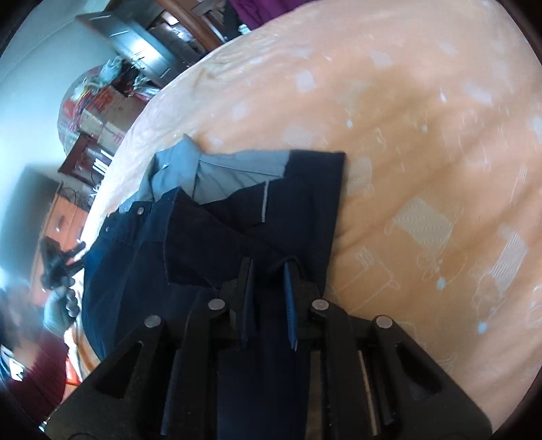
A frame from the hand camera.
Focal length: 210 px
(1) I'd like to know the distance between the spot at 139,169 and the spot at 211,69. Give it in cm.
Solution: 40.3
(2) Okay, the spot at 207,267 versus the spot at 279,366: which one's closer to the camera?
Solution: spot at 279,366
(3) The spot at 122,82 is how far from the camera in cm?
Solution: 130.9
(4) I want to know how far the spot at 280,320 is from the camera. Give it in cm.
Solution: 11.7
